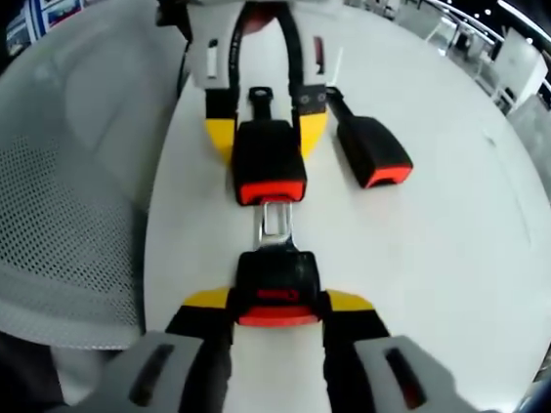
> What is the depth value of the spot at pixel x=418, y=161, in cm? Answer in a sentence.
Looking through the camera, the spot at pixel x=418, y=161 is about 19.0 centimetres away.
> I need to know if the spot at pixel x=211, y=36 is closer than 6 centimetres to the camera. True or false?
False.
> In this picture, how far from the camera is the spot at pixel x=291, y=194, in cm? Answer in a sentence.
The scene depth at the spot at pixel x=291, y=194 is 14.9 centimetres.
> Judging by depth only, is the spot at pixel x=144, y=143 nearer to the viewer than the spot at pixel x=108, y=263? True or false?
False.
> What's the difference between how far the spot at pixel x=143, y=211 is and how far the spot at pixel x=283, y=279 is from the camera, in cm? Answer in a sentence.
The extra depth of the spot at pixel x=143, y=211 over the spot at pixel x=283, y=279 is 5.7 centimetres.
